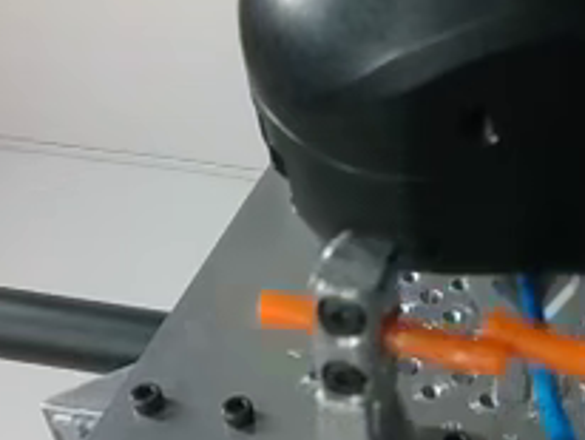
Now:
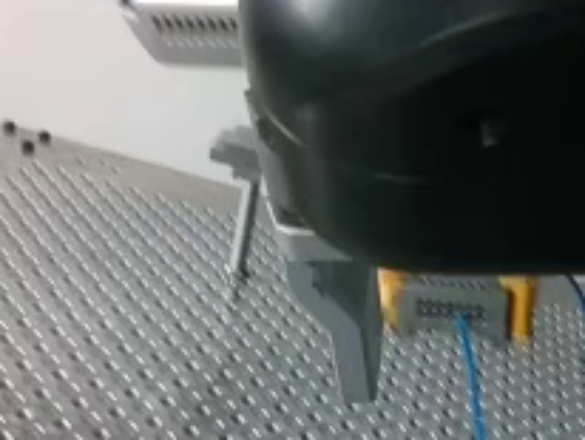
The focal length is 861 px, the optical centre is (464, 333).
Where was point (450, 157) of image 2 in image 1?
on the gripper
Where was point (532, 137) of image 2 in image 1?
on the gripper
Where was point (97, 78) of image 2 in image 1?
out of view
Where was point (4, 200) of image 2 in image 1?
out of view
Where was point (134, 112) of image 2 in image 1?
out of view
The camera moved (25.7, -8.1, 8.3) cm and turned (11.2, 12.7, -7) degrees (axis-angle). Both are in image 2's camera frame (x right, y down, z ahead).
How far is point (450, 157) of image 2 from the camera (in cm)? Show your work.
In image 1: it moves with the camera, so can't triangulate
Depth by eye: about 8.2 cm
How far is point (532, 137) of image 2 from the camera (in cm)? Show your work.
In image 1: it moves with the camera, so can't triangulate
Depth by eye: about 8.0 cm
